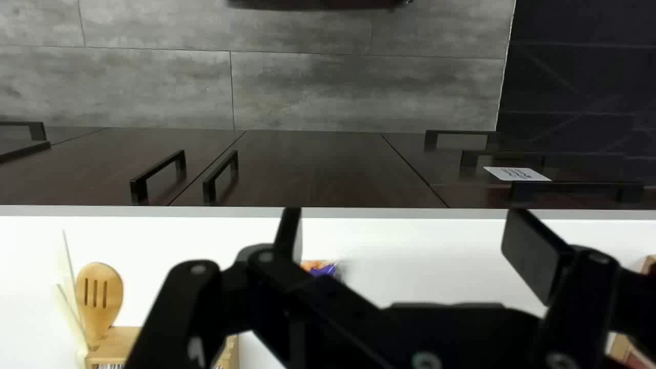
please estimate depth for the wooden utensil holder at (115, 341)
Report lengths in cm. 49 centimeters
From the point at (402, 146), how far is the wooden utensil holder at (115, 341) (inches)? 31 inches
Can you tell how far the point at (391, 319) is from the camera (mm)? 83 millimeters
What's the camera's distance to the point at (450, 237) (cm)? 51 centimeters
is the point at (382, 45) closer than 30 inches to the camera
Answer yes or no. No
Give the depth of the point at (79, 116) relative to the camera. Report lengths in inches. 49 inches
